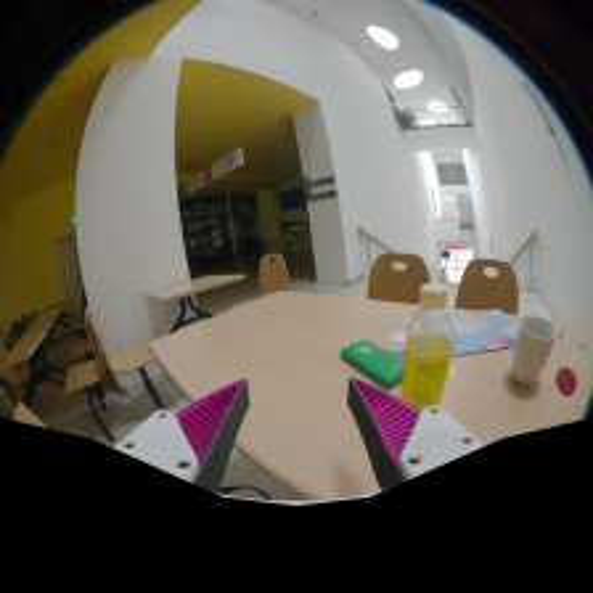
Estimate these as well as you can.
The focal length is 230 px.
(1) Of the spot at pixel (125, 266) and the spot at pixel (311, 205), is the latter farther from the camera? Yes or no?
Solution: Yes.
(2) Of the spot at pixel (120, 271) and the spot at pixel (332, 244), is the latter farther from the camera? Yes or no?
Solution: Yes.
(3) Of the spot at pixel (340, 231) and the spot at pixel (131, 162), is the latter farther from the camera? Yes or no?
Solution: No.
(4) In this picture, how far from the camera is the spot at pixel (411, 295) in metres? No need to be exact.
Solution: 1.1 m.
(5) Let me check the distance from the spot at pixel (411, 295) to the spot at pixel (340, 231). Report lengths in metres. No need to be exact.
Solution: 2.6 m.
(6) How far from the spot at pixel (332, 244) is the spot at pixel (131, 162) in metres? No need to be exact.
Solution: 3.1 m.
